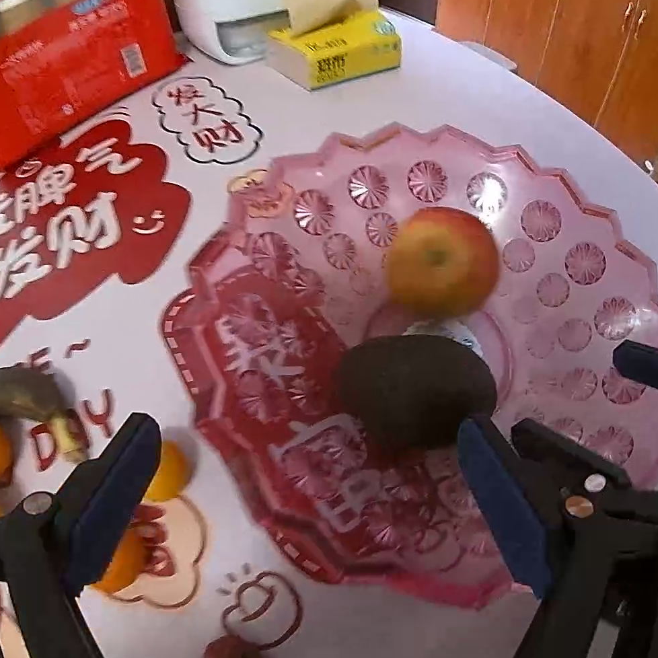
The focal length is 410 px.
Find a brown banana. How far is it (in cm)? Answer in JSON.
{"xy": [16, 391], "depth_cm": 21.3}
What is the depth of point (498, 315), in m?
0.25
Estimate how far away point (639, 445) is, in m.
0.15
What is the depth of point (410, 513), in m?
0.20
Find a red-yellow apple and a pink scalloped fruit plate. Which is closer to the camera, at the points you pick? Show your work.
Red-yellow apple: pixel (442, 269), depth ≈ 20.5 cm
Pink scalloped fruit plate: pixel (285, 290), depth ≈ 23.6 cm
Comparison: 20.5 < 23.6
Answer: red-yellow apple
